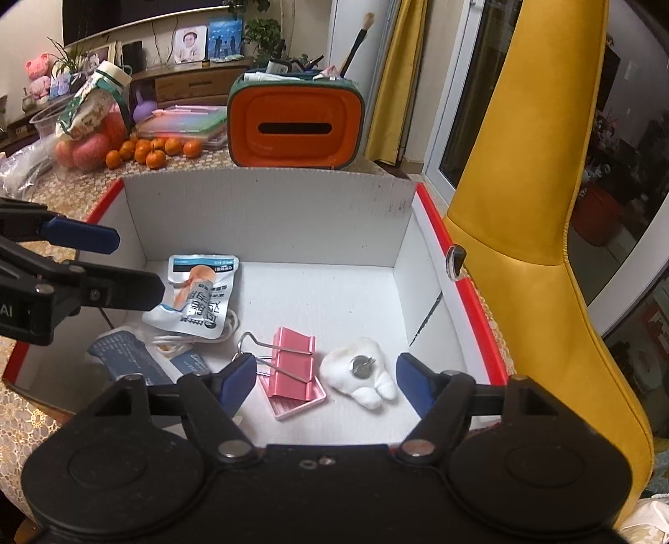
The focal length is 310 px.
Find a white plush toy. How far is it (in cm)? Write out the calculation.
Location: (354, 369)
Edges: (343, 348), (374, 409)
Size in the image = sqrt((374 - 343)**2 + (409 - 348)**2) = 68 px
True size ~ 5.2 cm
Distance = focal length * true size / size in the image = 310 * 5.2 / 68 = 23.7 cm
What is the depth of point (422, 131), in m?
1.401
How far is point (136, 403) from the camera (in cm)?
6.3
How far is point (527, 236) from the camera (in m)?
0.331
